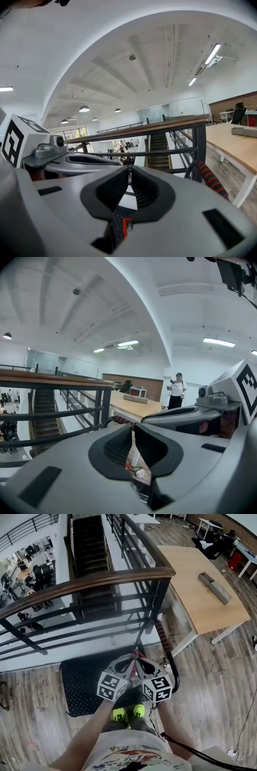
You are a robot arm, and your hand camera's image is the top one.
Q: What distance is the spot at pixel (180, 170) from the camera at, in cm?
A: I'd say 50.8 cm.
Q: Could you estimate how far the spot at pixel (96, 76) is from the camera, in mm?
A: Maybe 3373 mm.
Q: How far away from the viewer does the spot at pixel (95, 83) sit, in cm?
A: I'd estimate 392.1 cm.
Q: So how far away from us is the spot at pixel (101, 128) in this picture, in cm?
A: Approximately 833.8 cm.
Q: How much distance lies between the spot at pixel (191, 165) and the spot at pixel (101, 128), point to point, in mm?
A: 8716 mm
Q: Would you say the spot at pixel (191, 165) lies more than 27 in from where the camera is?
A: no
